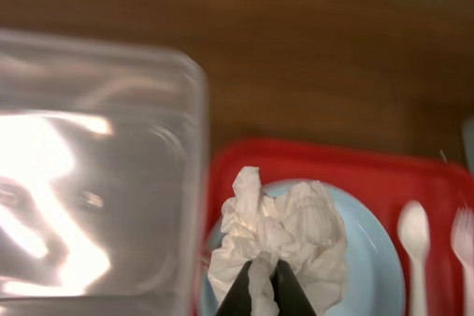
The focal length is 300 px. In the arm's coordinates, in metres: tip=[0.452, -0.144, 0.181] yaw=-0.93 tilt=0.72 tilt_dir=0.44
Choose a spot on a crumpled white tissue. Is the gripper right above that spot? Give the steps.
Crumpled white tissue: at (279, 229)
Where the gripper would land: (232, 256)
Error right in the picture ≈ 0.005 m
Error up in the picture ≈ 0.015 m
Picture right, in the arm's axes = (cos(yaw), sin(yaw)) = (cos(-0.93), sin(-0.93)) = (0.598, -0.802)
Picture up, in the arm's axes = (-sin(yaw), cos(yaw)) = (0.802, 0.598)
Move = error right × picture right + error up × picture up = 0.005 × (0.598, -0.802) + 0.015 × (0.802, 0.598) = (0.015, 0.005) m
Target = tip + move = (0.452, -0.144) + (0.015, 0.005) = (0.467, -0.139) m
Length of the move = √(0.015² + 0.005²) = 0.016 m
Lined up (within 0.02 m)? 0.016 < 0.02, so yes
